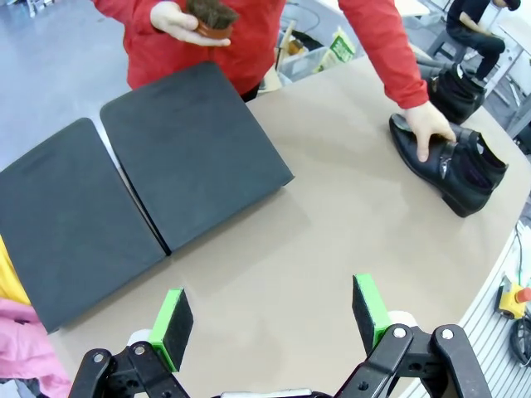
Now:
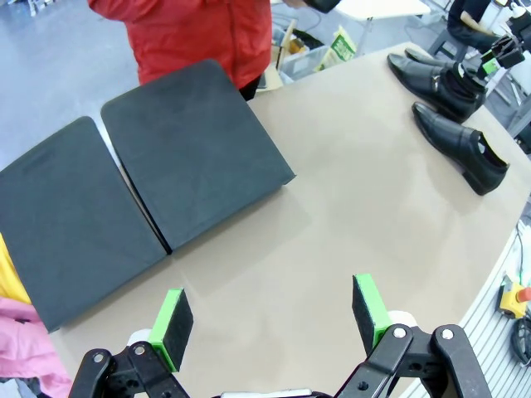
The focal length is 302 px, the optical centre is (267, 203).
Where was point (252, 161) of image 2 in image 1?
[251, 162]
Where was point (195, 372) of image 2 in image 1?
[195, 372]
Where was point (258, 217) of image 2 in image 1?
[257, 218]
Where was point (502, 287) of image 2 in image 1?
[501, 287]
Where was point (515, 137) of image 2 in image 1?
[514, 137]
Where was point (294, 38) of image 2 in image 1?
[294, 39]
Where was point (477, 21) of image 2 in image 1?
[476, 21]
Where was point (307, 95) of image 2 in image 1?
[306, 97]
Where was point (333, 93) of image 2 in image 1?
[332, 94]
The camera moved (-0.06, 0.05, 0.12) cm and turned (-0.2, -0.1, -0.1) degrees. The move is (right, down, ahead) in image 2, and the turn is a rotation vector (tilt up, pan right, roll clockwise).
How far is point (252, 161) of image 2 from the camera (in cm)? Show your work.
Same point in image 1: (251, 162)
Lens distortion: small
With the camera's turn undone = (251, 162) rotated by (0.2, 0.1, 0.1) degrees = (252, 161)
Shift in x = 252 − 252 = 0 px, too small to triangulate
Depth ≈ 44.3 cm
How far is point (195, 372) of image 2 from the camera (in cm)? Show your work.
Same point in image 1: (195, 372)
Lens distortion: too large to triangulate
Depth ≈ 36.9 cm
